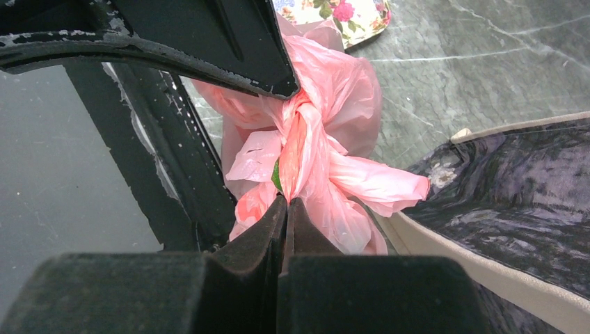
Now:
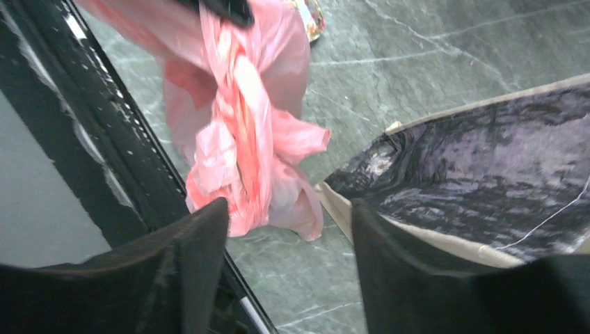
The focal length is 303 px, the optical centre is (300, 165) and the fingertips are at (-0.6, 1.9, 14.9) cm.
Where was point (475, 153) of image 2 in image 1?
[579, 176]
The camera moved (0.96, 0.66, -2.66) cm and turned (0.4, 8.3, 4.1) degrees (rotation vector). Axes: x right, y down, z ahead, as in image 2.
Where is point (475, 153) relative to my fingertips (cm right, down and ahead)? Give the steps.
Match in image 1: (579, 176)
Lens distortion: small
With the camera's turn undone = (579, 176) rotated by (-0.4, -8.3, -4.1) degrees = (507, 160)
Parallax in x = 507 - 475 = 32 px
Pixels from centre = 507 - 300 = 207 px
Depth = (focal length * move right - pixels from centre * move ahead) / parallax = (303 * 0.96 - 207 * (-2.66)) / 32 = (290.88 - (-550.62)) / 32 = 841.5 / 32 = 26.3 cm
Right of the camera = (x - centre x) * depth / focal length = (475 - 300) * 26.3 / 303 = 15.2 cm
Down from the camera = (y - centre y) * depth / focal length = (153 - 165) * 26.3 / 303 = -1.0 cm
Offset = (right, down, depth) - fingertips = (15.2, -1.0, 26.3) - (-0.6, 1.9, 14.9) = (15.8, -2.9, 11.4) cm
Is that point where the fingertips would close? no
